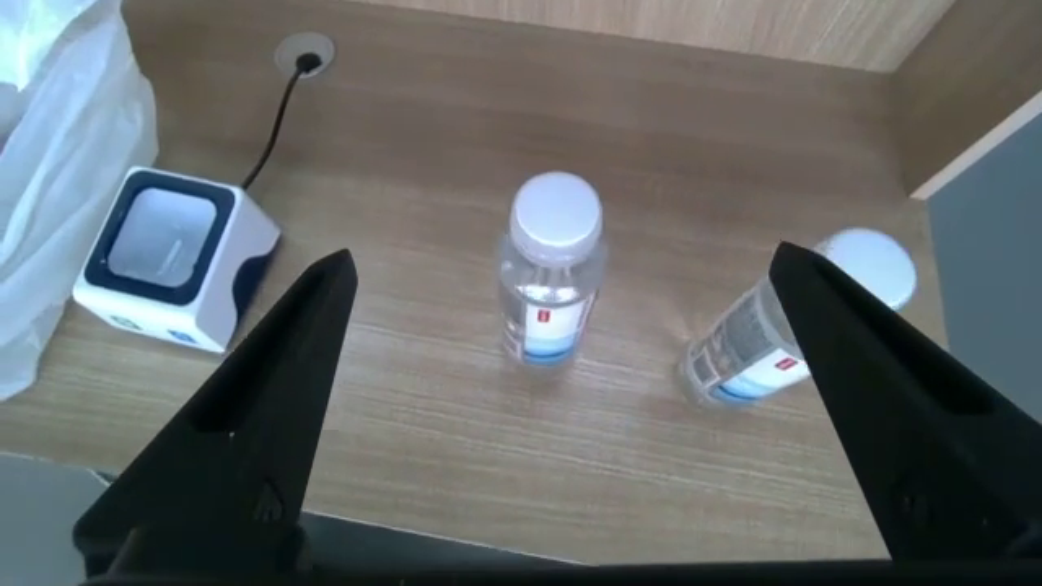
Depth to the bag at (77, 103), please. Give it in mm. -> Estimated at 393 millimetres.
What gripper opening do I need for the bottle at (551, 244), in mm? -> Just about 55 millimetres.
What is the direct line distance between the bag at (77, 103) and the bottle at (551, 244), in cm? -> Looks like 39.3 centimetres.
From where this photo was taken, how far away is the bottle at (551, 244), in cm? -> Depth: 24.9 centimetres.
